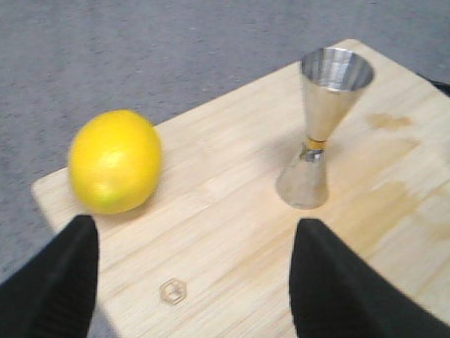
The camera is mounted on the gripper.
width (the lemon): 2.5 inches
